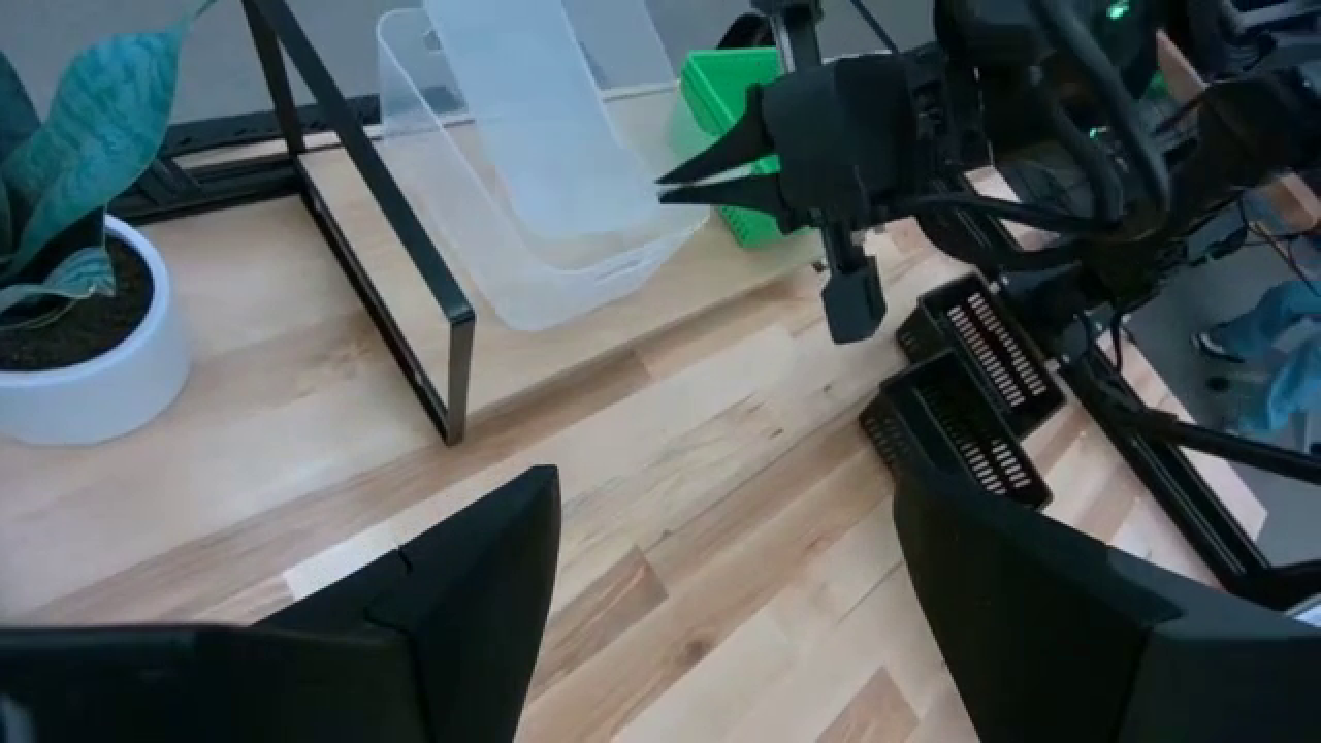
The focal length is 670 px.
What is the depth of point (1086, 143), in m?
0.254
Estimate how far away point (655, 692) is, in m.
0.407
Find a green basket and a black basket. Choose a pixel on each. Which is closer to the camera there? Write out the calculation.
Green basket: pixel (723, 71), depth ≈ 55.3 cm
Black basket: pixel (971, 331), depth ≈ 68.5 cm
Depths: 55.3 < 68.5
Answer: green basket
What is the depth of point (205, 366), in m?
0.374
